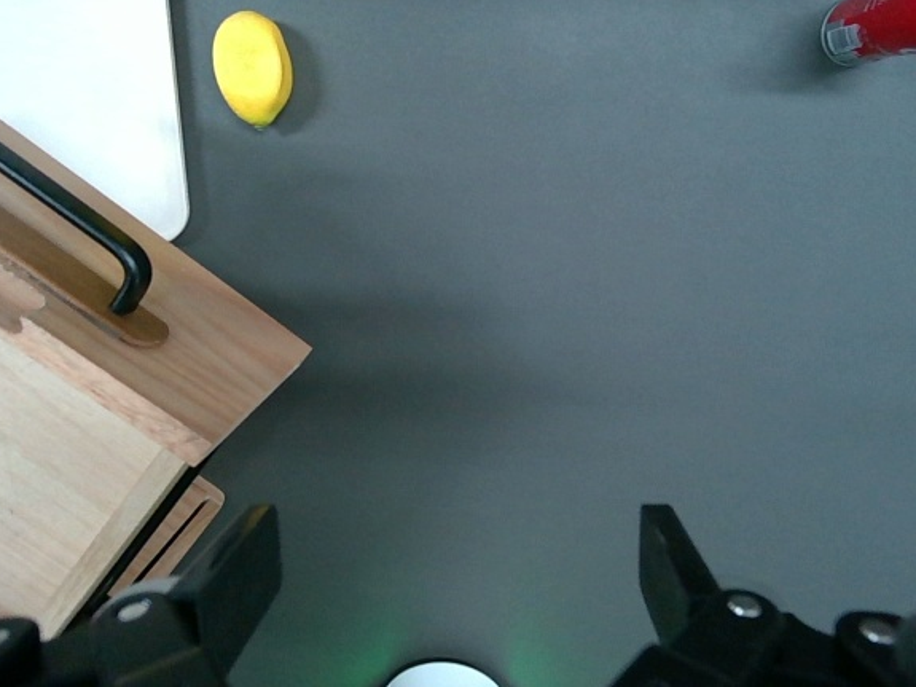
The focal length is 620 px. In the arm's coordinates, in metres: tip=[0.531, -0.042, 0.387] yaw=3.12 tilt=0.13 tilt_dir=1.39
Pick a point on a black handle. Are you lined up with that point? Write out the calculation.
Black handle: at (131, 257)
Where the gripper would land: (492, 248)
Gap right in the picture ~ -0.158 m
Gap up in the picture ~ 0.044 m
Picture right, in the arm's axes = (cos(yaw), sin(yaw)) = (cos(3.12), sin(3.12)) = (-1.000, 0.022)
Picture up, in the arm's axes = (-sin(yaw), cos(yaw)) = (-0.022, -1.000)
Move = gap right * picture right + gap up * picture up = -0.158 * (-1.000, 0.022) + 0.044 * (-0.022, -1.000) = (0.157, -0.047) m
Target = tip + move = (0.531, -0.042) + (0.157, -0.047) = (0.688, -0.089) m
Distance to move = sqrt(0.157**2 + (-0.047)**2) = 0.164 m
Lined up (within 0.02 m)? 0.164 >= 0.02, so no
